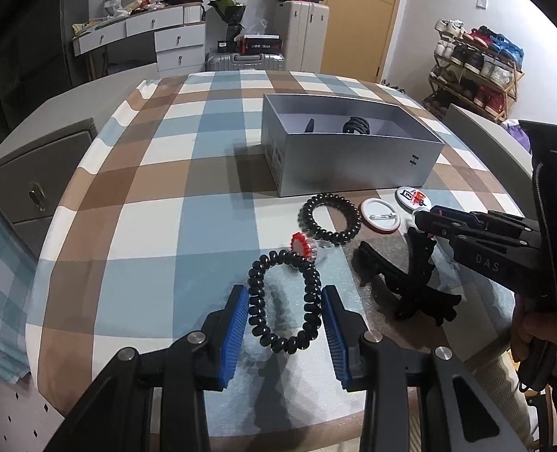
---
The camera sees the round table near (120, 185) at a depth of 213 mm.
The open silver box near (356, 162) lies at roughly 202 mm from the camera.
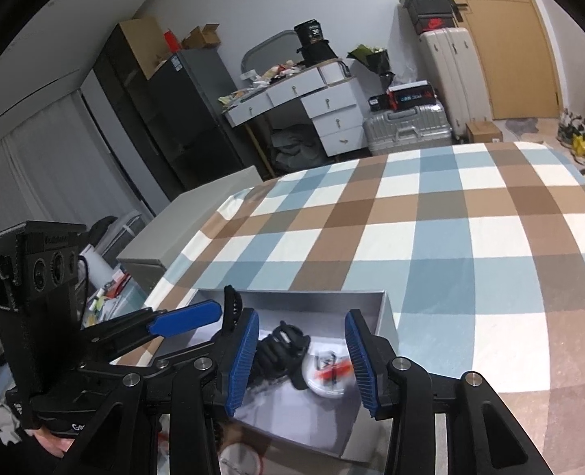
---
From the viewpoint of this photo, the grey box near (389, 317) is 136 mm away.
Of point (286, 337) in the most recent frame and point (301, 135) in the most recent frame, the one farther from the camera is point (301, 135) in the most recent frame.
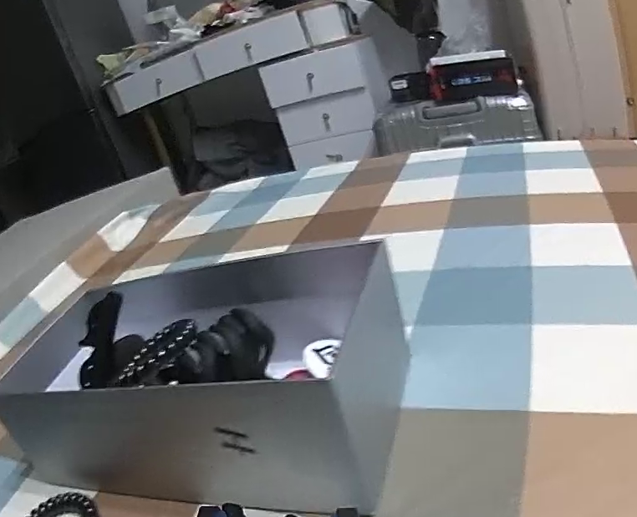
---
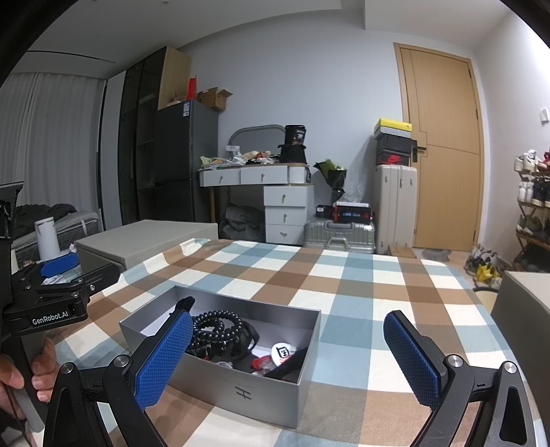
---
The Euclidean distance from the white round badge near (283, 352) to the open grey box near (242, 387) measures 81 mm.
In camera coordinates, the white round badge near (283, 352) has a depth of 204 mm.
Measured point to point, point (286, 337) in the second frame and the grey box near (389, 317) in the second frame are 72 mm apart.
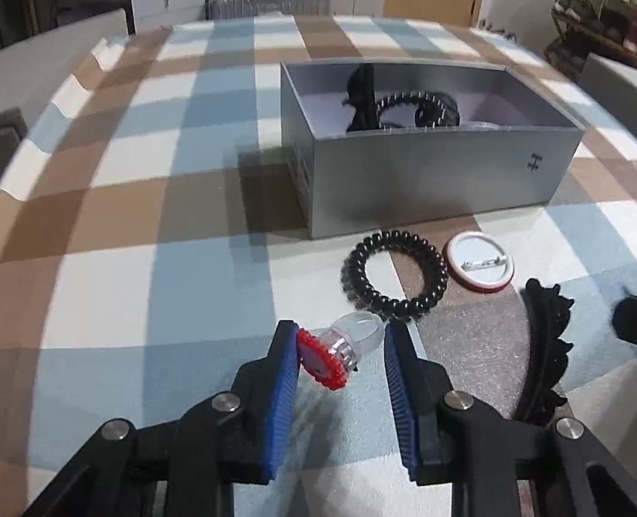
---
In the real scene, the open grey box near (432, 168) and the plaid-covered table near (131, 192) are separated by 189 mm, point to point.
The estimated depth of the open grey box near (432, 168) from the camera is 180 mm.
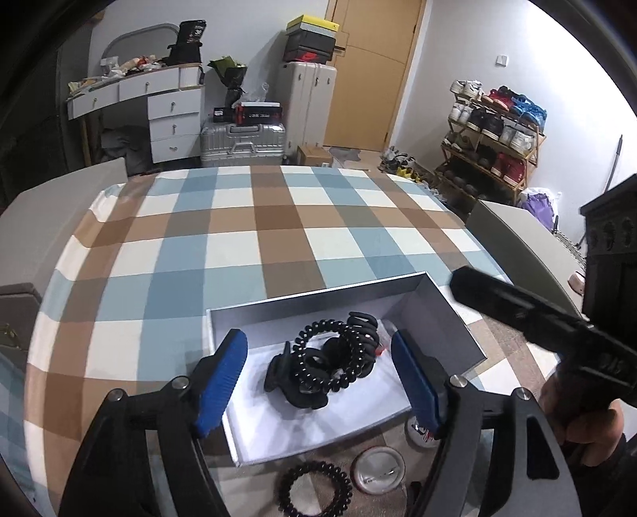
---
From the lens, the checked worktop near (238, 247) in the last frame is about 281 mm away.
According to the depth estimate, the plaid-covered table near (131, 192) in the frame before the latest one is 223 mm from the camera.
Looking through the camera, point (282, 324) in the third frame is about 258 mm away.
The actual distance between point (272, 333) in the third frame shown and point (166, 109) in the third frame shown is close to 2201 mm.
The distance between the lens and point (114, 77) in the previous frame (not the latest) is 356 mm.
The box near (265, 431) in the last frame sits 147 mm from the camera.
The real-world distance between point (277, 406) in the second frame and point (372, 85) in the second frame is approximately 1972 mm.
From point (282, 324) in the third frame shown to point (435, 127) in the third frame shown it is 1274 mm.
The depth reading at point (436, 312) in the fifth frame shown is 173 mm.
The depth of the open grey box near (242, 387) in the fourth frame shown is 131 mm.
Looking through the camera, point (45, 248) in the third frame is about 545 mm away.
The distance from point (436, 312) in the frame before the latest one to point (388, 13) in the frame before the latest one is 2367 mm.
